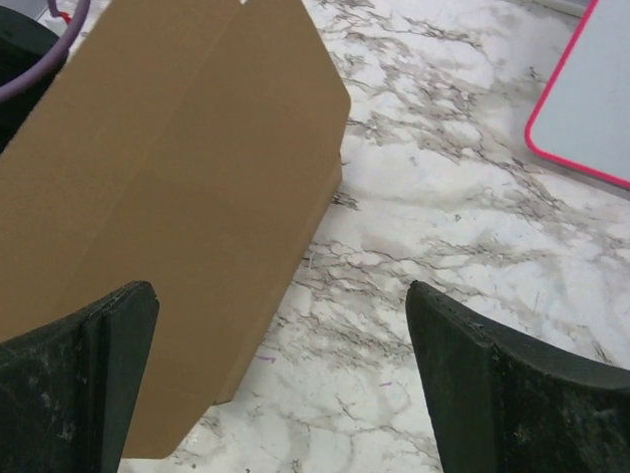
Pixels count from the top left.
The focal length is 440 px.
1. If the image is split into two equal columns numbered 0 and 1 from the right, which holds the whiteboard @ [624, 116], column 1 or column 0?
Column 0
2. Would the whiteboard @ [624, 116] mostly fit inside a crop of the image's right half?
Yes
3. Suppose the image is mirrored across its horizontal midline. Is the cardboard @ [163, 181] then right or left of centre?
Left
